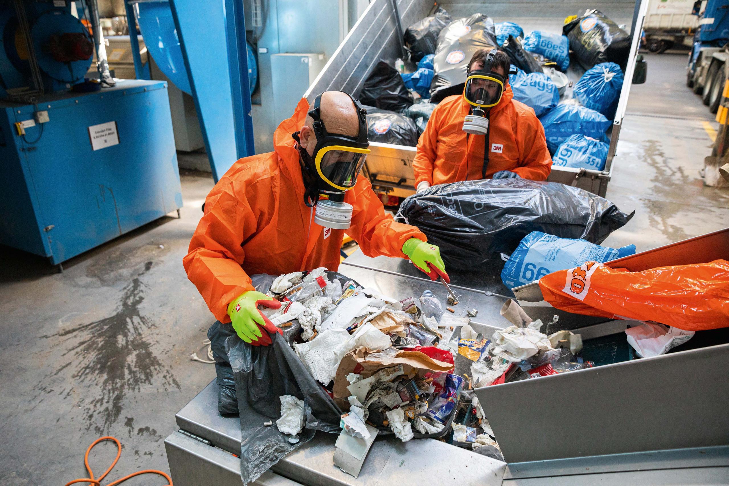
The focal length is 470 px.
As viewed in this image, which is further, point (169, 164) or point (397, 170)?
point (169, 164)

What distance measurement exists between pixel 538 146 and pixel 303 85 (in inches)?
137

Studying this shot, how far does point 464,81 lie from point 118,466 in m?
3.41

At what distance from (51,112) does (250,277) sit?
2.84 metres

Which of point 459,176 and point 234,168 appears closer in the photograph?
point 234,168

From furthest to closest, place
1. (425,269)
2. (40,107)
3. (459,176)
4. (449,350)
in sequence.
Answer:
1. (40,107)
2. (459,176)
3. (425,269)
4. (449,350)

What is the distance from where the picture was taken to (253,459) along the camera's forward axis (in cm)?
124

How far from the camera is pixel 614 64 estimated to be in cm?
390

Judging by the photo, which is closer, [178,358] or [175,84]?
[178,358]

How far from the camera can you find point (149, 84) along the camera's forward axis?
4199mm

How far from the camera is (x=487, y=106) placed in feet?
8.19

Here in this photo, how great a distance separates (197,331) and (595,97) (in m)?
3.58

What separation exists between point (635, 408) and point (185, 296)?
313cm

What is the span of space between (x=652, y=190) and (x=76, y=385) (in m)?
5.64

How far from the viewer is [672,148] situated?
664 centimetres

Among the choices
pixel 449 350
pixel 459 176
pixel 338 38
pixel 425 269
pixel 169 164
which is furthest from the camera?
pixel 338 38

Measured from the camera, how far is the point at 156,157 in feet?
14.5

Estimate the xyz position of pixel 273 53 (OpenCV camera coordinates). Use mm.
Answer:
(-1095, -2289, 5688)

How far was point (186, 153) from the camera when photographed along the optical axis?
6453mm

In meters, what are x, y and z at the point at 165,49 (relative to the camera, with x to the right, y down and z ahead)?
(-2.03, -1.98, 4.82)

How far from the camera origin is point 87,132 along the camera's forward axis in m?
3.75

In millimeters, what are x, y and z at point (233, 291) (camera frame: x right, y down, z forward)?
(-373, 138, 1341)

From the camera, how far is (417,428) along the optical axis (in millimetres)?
1300
